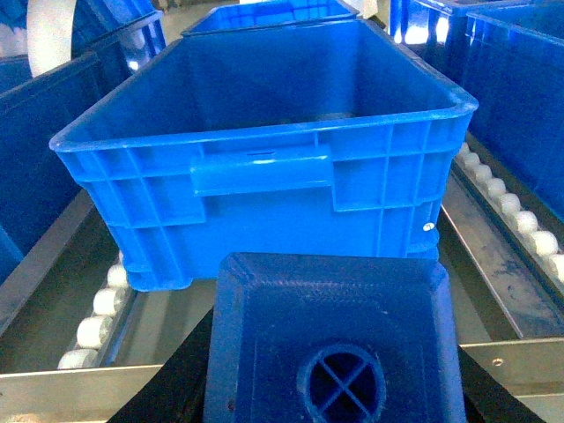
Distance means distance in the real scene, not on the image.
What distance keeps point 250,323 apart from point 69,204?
0.52 metres

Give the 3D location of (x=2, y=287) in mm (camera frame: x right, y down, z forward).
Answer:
(-297, 70, 365)

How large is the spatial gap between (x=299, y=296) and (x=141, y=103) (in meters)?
0.42

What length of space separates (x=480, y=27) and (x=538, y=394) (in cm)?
48.2

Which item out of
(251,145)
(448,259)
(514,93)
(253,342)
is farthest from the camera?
(514,93)

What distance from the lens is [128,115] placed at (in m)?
0.38

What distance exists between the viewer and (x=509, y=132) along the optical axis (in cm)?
47.1

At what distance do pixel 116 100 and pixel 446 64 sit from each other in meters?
0.56

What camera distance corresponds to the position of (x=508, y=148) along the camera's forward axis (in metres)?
0.48

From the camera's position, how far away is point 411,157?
0.864 feet

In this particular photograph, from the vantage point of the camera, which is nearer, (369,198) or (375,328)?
(375,328)

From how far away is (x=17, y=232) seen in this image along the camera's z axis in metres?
0.40

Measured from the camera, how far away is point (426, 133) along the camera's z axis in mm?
249

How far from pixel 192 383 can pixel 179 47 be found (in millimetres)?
617

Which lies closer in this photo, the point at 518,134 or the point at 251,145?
the point at 251,145

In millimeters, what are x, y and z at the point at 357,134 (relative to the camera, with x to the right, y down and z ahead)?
(47, -60, 249)

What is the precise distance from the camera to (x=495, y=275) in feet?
1.02

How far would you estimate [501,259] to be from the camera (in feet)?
1.06

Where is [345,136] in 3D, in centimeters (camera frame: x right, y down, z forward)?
(3.9, -5.9, 25.0)

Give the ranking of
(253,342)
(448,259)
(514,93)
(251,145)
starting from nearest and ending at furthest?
(253,342)
(251,145)
(448,259)
(514,93)

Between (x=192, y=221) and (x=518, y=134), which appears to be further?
(x=518, y=134)

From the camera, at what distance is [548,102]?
393 millimetres

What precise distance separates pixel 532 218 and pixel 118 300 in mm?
470
